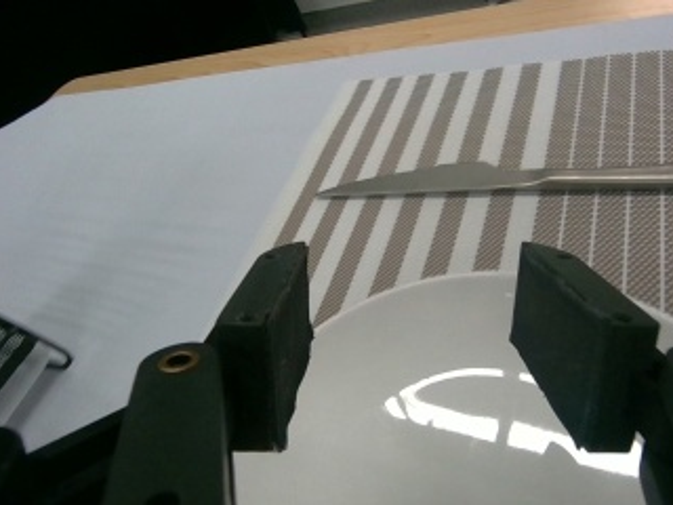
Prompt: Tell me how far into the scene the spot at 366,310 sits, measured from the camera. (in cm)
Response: 18.7 centimeters.

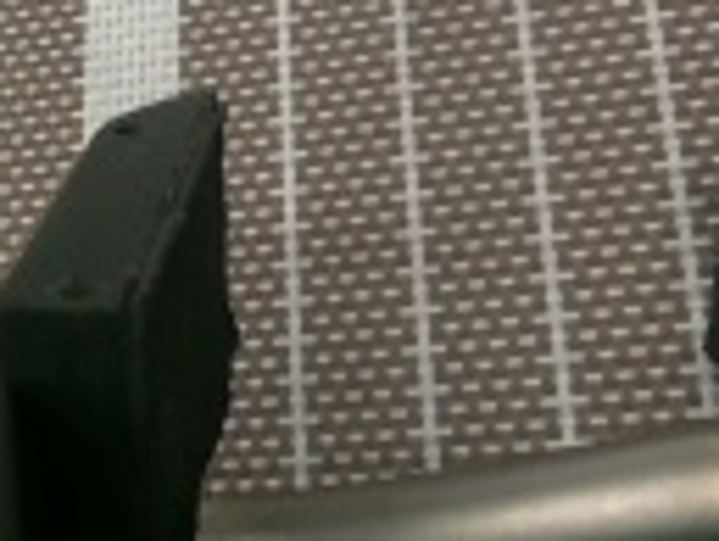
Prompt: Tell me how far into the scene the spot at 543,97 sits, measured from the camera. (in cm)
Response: 12.1 centimeters.

